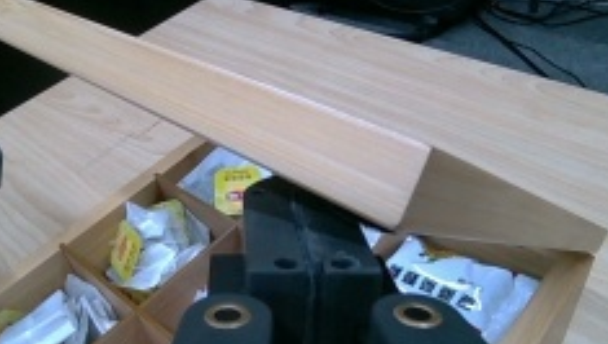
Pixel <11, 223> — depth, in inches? 16.6 inches.
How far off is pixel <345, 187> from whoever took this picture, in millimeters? 81 millimeters.
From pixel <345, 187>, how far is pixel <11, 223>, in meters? 0.418 meters.
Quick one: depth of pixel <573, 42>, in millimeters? 1738 millimeters.
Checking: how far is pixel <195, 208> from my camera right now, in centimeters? 32.1 centimeters.
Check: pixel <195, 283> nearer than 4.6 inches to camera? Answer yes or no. No.
